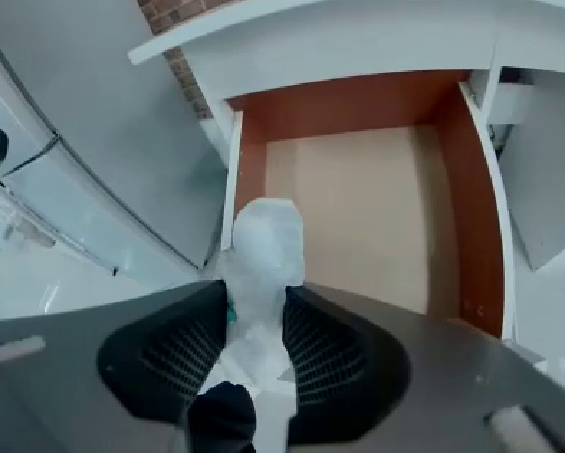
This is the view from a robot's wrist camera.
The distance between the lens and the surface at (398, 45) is 0.133 m.
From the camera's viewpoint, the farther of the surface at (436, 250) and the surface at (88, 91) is the surface at (88, 91).
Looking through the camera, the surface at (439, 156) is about 0.274 m away.
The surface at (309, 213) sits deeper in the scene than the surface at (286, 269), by 0.215 m.
